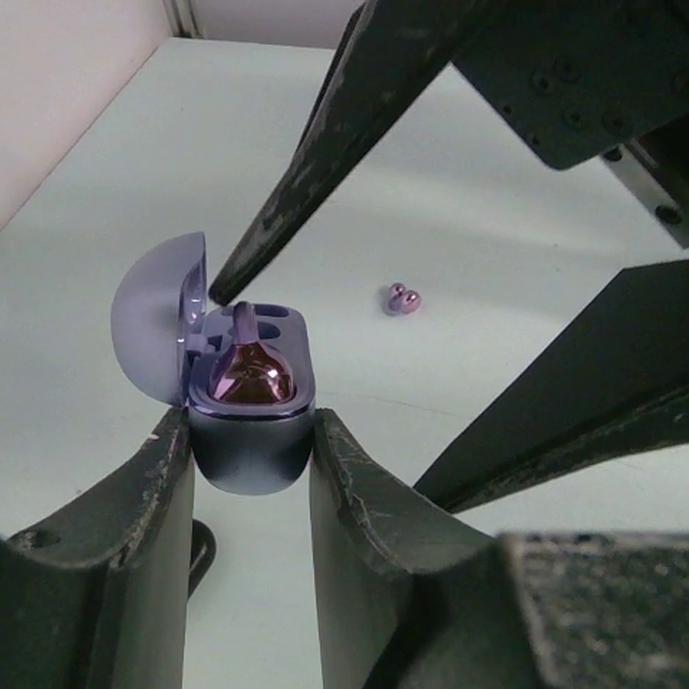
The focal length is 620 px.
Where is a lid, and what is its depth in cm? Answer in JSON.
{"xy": [157, 312], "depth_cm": 12.6}
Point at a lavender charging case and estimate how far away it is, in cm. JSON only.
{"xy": [250, 438], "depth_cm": 12.4}
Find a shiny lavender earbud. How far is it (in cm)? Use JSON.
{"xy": [402, 302], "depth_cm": 49.4}
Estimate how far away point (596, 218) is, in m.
0.521
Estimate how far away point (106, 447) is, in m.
0.473
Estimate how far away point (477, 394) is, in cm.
44.7
